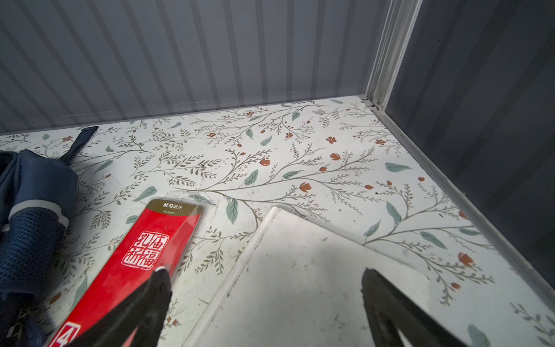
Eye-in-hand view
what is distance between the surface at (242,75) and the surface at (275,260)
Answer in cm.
36.6
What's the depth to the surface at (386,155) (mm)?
288
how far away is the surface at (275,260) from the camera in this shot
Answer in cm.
18.3
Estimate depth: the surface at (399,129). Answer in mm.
407
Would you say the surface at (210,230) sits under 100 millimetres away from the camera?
No.
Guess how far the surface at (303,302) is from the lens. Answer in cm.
15.9
